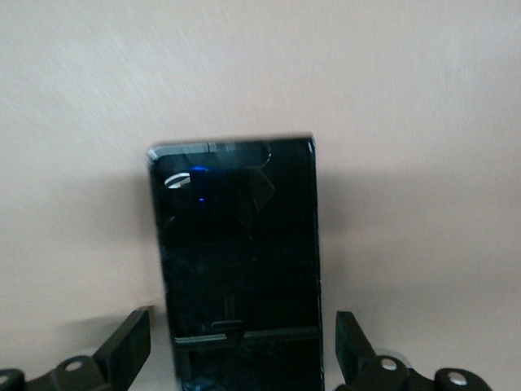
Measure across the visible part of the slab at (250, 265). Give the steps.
True span ≈ 7.4 cm
Edge pixels: (162, 270), (320, 262)
Span in the image = √((320 − 162)² + (270 − 262)²) = 158 px
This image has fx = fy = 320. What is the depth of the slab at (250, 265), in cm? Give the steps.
Depth = focal length × true span ÷ span in the image = 320 × 7.4 ÷ 158 = 15.0 cm
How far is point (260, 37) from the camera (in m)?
0.13
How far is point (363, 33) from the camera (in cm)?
13.9
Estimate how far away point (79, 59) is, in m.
0.12
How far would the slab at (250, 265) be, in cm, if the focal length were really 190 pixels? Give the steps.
Depth = focal length × true span ÷ span in the image = 190 × 7.4 ÷ 158 = 8.9 cm
